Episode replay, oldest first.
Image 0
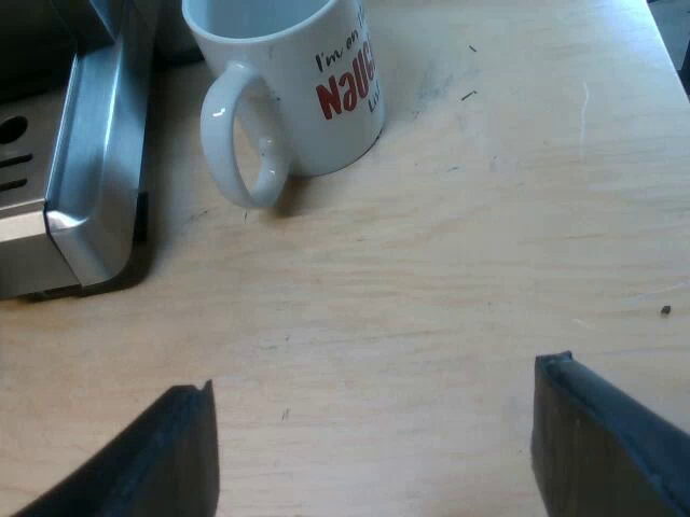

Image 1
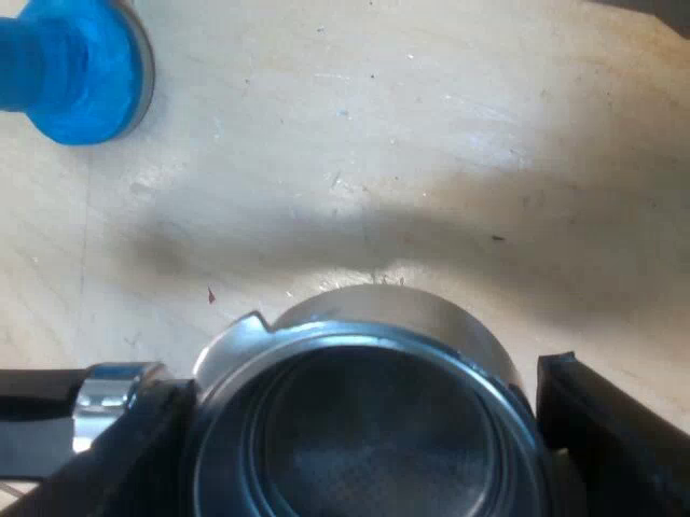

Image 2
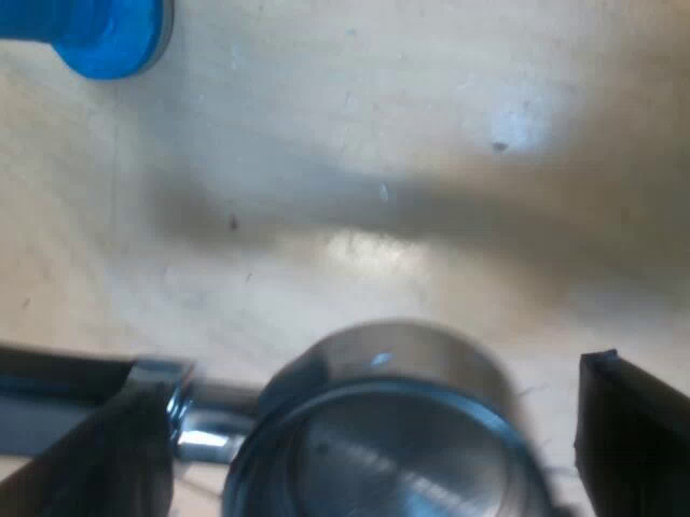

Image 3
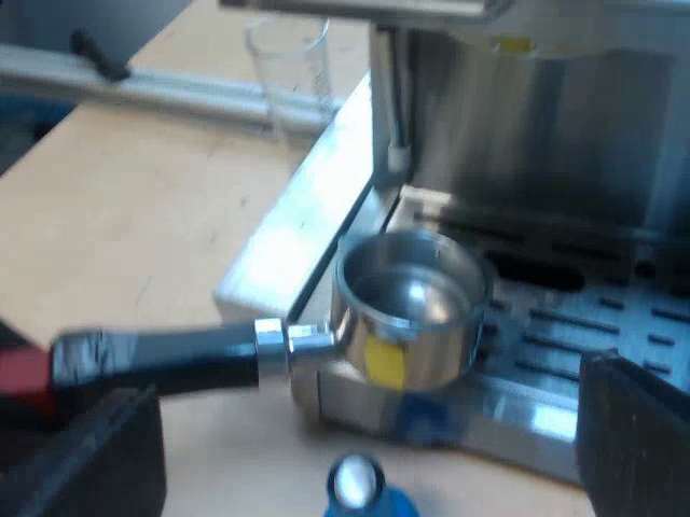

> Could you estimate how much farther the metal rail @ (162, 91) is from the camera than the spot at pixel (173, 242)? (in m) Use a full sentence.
The extra depth of the metal rail @ (162, 91) over the spot at pixel (173, 242) is 0.080 meters.
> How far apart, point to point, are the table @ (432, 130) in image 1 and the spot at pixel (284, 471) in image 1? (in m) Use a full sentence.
Taking depth into account, the table @ (432, 130) in image 1 and the spot at pixel (284, 471) in image 1 are 0.112 meters apart.
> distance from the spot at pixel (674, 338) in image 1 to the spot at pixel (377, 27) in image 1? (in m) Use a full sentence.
The 3D distance between the spot at pixel (674, 338) in image 1 and the spot at pixel (377, 27) in image 1 comes to 0.124 meters.
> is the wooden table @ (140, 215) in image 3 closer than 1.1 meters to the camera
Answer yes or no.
Yes
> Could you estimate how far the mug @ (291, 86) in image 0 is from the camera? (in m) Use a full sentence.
The estimated depth of the mug @ (291, 86) in image 0 from the camera is 0.305 meters.
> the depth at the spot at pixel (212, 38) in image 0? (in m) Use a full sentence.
Relative to the camera, the spot at pixel (212, 38) in image 0 sits at a depth of 0.290 meters.
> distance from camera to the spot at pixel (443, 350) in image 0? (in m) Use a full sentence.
The z-distance from the camera to the spot at pixel (443, 350) in image 0 is 0.296 meters.
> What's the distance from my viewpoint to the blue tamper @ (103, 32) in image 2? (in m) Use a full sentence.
The image puts the blue tamper @ (103, 32) in image 2 at a depth of 0.222 meters.
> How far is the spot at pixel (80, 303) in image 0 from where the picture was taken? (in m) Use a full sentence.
The spot at pixel (80, 303) in image 0 lies at roughly 0.352 meters from the camera.
